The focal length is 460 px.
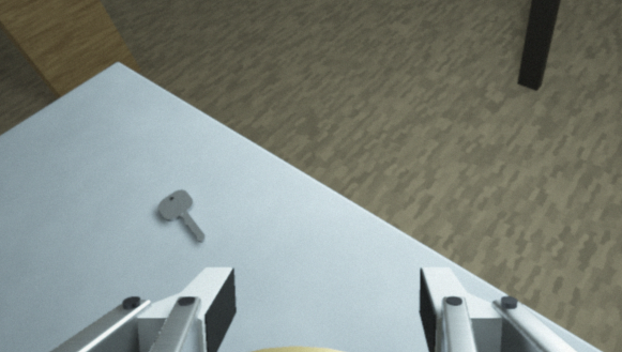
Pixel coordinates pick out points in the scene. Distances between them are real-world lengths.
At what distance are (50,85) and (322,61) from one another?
108.8cm

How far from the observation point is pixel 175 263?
341mm

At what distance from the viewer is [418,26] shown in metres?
2.001

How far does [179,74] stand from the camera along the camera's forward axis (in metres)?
2.098

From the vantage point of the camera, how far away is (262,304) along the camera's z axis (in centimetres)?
30.8

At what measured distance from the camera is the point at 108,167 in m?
0.417

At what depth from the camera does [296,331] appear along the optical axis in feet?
0.958

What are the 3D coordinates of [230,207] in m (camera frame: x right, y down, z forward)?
(-0.060, 0.023, 0.363)

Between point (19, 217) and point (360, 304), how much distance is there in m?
0.287

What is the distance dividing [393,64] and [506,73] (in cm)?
45.1

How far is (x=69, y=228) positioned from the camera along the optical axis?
0.382 metres

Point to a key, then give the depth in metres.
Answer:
(180,211), 0.366 metres

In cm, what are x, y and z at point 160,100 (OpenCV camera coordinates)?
(-14.5, -7.5, 46.4)

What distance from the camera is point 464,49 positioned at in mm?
1842
